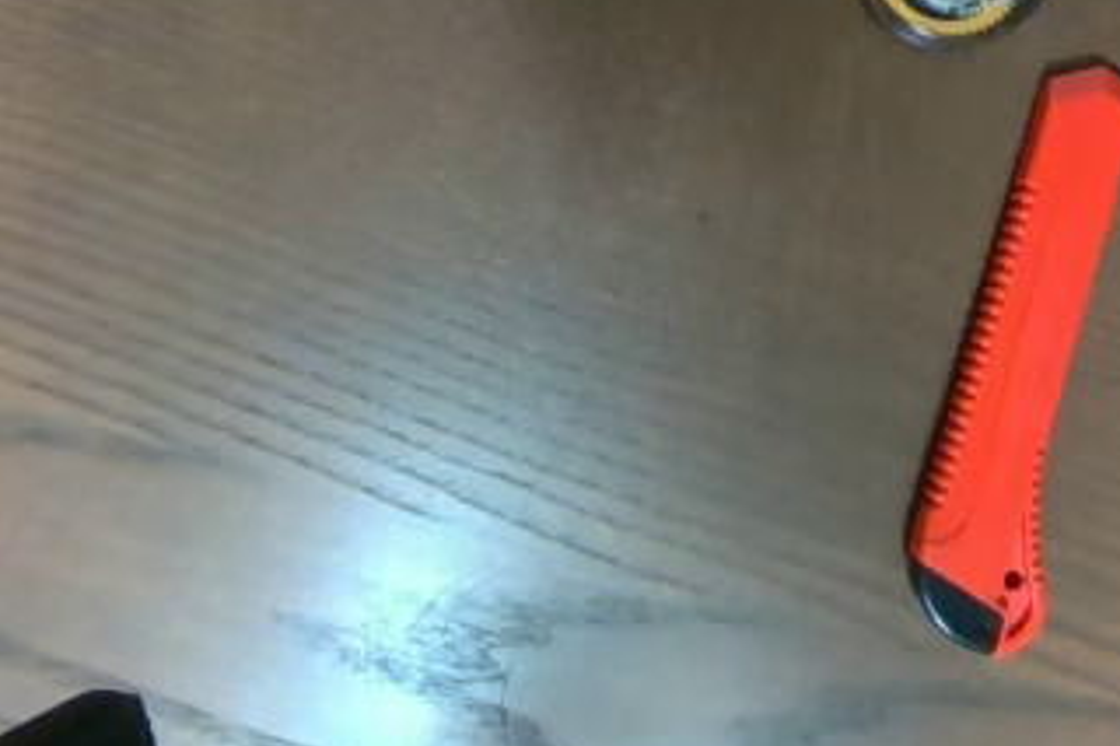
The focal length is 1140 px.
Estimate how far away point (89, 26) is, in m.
0.27
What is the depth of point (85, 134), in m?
0.27
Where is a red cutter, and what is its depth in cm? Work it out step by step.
Location: (974, 530)
Endpoints: (965, 641), (1071, 70)
Span in the image = √((1071 - 965)² + (641 - 70)²) = 581 px
Real span ≈ 14.4 cm
Distance from the camera = focal length · real span / span in the image = 1140 · 14.4 / 581 = 28.3 cm
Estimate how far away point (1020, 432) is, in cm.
28.2
